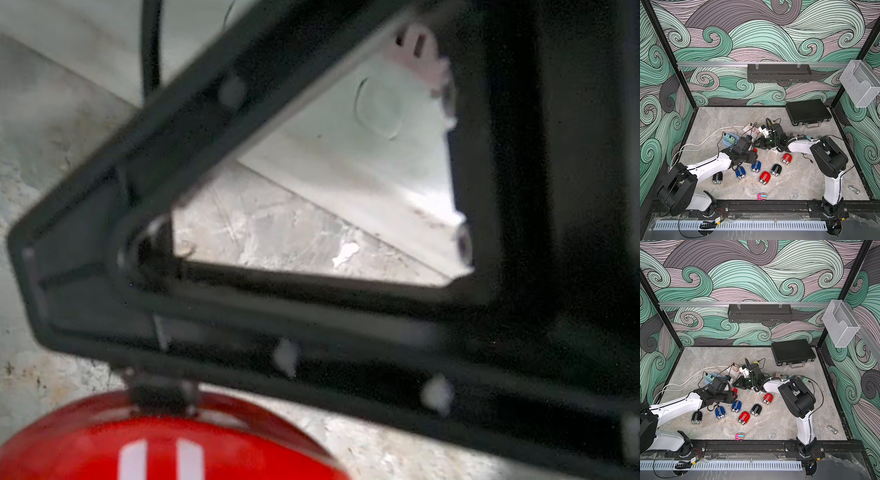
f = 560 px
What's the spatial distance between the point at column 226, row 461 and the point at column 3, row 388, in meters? 0.097
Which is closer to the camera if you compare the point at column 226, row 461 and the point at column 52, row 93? point at column 226, row 461
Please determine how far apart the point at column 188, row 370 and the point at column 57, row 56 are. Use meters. 0.124
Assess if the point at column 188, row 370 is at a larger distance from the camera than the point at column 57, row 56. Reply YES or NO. NO
